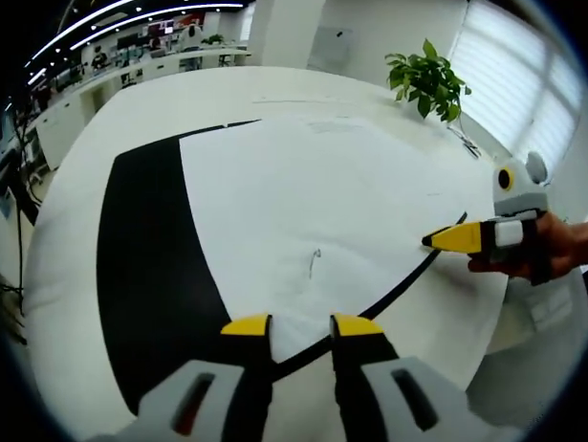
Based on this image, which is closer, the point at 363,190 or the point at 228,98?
the point at 363,190

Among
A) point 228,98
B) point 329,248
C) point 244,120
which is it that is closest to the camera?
point 329,248

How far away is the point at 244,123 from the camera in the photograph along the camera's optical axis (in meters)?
0.295

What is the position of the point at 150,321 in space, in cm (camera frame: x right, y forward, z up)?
(-10.4, 10.4, -7.2)

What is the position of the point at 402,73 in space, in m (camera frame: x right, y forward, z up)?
(0.447, 0.579, 0.621)

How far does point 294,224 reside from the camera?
0.176 m

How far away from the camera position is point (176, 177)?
0.640 feet

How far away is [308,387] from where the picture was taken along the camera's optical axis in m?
0.098

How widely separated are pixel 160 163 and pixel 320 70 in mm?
3663

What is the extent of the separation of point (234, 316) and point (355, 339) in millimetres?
81

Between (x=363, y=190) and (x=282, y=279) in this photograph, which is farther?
(x=363, y=190)

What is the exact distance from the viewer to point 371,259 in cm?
16.2

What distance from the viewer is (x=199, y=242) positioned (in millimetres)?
152

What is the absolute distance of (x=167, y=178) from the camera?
0.192 metres

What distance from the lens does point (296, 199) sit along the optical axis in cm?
19.6

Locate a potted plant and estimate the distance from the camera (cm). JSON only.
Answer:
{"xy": [427, 79], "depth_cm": 52.0}

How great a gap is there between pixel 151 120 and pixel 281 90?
0.348m

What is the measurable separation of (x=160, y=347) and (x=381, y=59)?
10.315 ft
